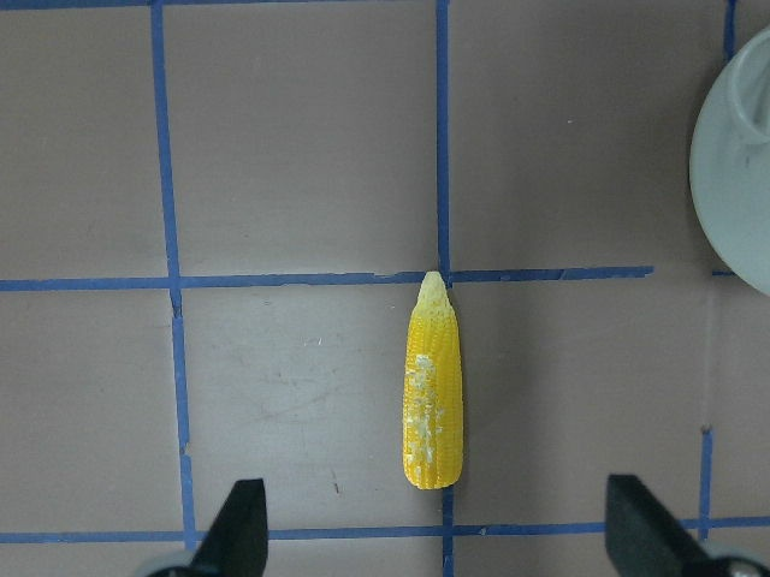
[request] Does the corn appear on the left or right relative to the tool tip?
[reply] Right.
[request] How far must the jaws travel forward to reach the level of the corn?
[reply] 31.2cm.
